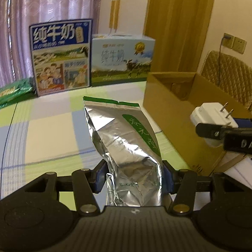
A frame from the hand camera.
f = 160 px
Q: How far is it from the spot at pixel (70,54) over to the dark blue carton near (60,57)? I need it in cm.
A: 3.4 cm
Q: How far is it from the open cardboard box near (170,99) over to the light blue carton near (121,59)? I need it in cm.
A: 32.0 cm
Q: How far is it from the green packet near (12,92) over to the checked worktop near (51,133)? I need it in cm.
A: 26.7 cm
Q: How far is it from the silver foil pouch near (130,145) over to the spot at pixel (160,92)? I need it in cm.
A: 32.2 cm
